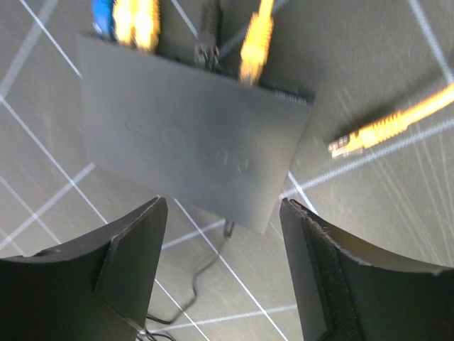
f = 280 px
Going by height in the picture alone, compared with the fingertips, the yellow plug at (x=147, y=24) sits higher.
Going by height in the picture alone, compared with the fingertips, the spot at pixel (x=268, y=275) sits lower.
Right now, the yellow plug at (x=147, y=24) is 11.9 cm from the gripper tips.
